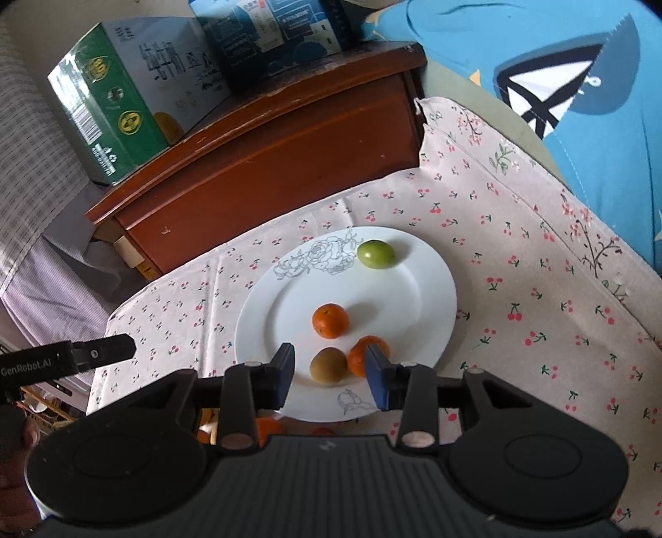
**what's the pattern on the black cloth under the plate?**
The cloth is actually white or pale pink rather than black, with small red cherries and floral sprigs on it.

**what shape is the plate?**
The plate is round.

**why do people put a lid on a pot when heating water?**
A lid traps heat and steam, so the water boils faster.

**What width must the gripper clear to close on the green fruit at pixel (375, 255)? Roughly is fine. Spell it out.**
four centimetres

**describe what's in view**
A black gripper faces a white plate of small fruits on a cherry-print cloth, with boxes on a reddish-brown wooden piece of furniture and a blue patterned fabric behind.

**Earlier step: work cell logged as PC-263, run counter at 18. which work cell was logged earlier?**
The work cell was logged as PC-263.

